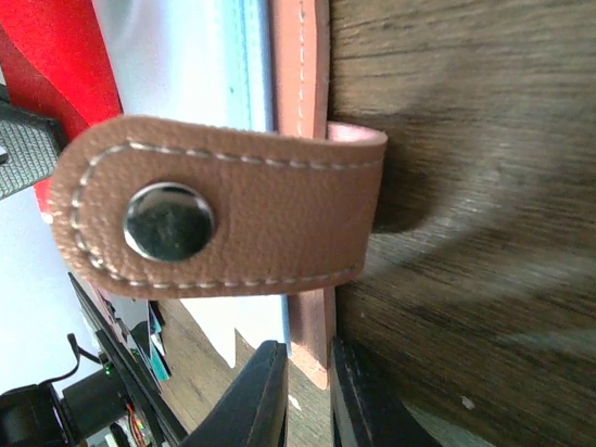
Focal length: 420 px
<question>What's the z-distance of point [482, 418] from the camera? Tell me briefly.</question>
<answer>Estimated at 7.0 centimeters.</answer>
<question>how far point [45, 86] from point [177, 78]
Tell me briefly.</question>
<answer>Straight line: 5.3 centimeters.</answer>
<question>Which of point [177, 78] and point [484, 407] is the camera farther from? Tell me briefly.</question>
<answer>It would be point [177, 78].</answer>
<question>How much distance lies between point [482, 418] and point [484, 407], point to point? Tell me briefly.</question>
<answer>About 0.3 centimeters, straight-line.</answer>
